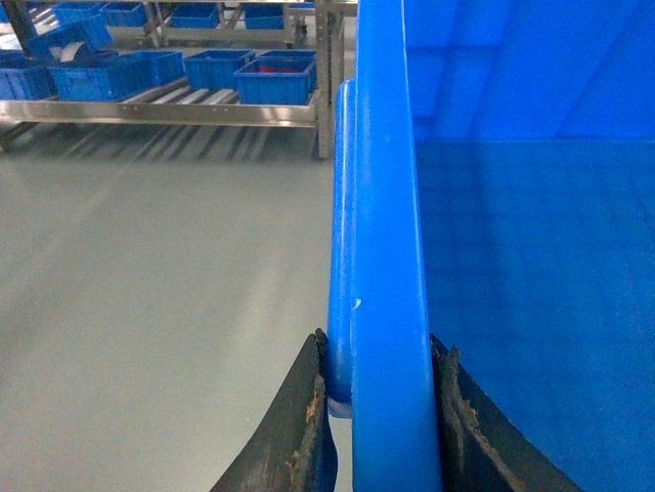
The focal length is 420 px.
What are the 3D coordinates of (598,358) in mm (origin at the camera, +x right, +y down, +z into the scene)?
(148, 58, 233)

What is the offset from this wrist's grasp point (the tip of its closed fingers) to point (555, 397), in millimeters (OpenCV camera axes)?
(111, 55, 126)

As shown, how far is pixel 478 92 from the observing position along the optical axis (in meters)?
0.262

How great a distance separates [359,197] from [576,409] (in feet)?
0.667

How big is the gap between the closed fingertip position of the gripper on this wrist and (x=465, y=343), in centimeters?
15.8

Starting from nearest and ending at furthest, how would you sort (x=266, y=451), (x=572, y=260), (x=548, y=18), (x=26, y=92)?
(x=266, y=451), (x=548, y=18), (x=572, y=260), (x=26, y=92)

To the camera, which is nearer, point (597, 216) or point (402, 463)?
point (402, 463)

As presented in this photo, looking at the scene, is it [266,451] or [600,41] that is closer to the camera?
[266,451]

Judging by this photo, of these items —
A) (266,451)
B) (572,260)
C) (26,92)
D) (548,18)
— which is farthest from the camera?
(26,92)

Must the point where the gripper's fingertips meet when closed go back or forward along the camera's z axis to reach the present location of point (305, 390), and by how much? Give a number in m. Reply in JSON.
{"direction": "back", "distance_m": 0.021}

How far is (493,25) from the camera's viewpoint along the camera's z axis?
0.717 ft

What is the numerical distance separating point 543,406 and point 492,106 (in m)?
0.185

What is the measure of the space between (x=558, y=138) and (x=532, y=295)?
0.121 m

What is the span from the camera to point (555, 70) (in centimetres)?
24.6

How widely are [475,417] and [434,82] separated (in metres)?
0.240

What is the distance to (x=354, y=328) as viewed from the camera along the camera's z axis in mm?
81

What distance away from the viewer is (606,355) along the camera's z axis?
0.234m

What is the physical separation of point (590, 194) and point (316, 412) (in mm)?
275

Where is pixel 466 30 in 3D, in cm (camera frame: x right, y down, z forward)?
(7.0, -12.1, 22.2)

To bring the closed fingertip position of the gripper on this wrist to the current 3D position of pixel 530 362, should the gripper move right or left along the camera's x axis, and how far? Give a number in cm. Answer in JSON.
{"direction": "right", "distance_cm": 10.0}

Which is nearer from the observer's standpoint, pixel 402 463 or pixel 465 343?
pixel 402 463

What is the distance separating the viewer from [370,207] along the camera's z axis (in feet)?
0.308

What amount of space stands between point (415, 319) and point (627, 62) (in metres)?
0.262

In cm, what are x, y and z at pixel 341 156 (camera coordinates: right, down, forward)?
(0.1, -2.6, 11.0)

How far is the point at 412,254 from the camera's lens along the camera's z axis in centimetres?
8.7

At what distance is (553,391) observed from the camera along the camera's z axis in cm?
22.7

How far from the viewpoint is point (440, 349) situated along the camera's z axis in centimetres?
9.3
